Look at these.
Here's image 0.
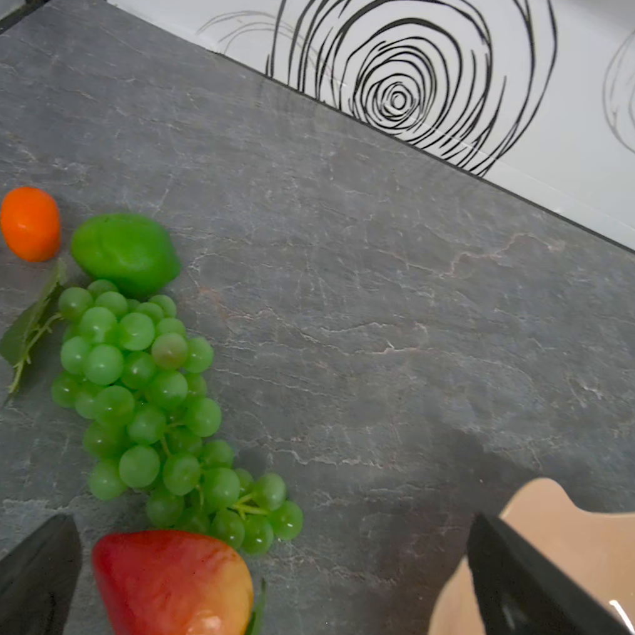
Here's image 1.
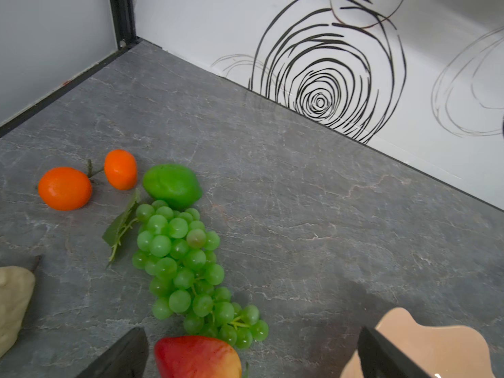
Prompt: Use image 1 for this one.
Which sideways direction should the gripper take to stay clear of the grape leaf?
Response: Right

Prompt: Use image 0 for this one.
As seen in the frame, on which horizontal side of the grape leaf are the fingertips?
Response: Right

